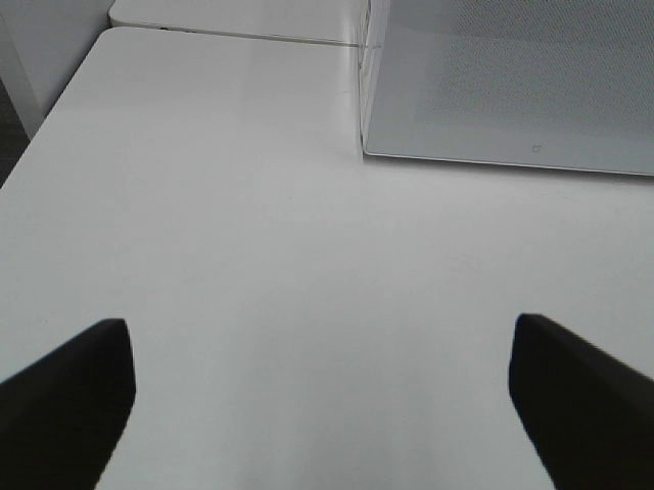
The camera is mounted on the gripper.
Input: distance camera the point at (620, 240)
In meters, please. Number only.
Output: 0.485
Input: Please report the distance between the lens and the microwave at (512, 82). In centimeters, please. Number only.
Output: 45.0
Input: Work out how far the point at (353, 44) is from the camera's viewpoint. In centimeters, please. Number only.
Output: 69.8
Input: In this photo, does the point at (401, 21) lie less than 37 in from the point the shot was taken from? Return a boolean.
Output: True
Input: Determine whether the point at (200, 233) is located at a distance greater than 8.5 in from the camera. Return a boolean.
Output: True
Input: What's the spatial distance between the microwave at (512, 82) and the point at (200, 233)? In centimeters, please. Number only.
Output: 31.0
